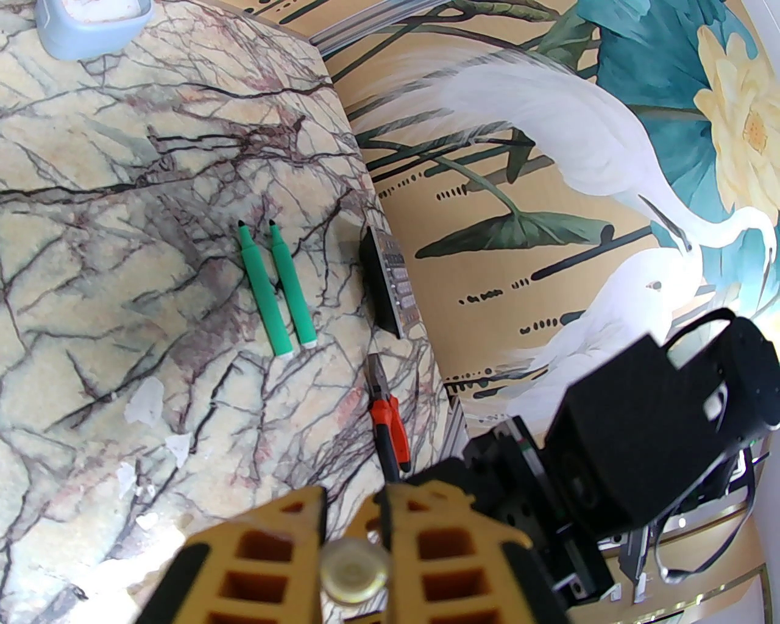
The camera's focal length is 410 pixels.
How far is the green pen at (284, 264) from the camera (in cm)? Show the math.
Physical size ≈ 12.3 cm
Edge pixels: (270, 220), (310, 347)
Size in pixels = √((310 - 270)² + (347 - 220)²) = 133 px
Depth = focal length × physical size / size in pixels = 410 × 12.3 / 133 = 37.9 cm
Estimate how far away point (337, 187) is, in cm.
52.7
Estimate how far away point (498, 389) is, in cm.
74.4
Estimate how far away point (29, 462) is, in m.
0.138
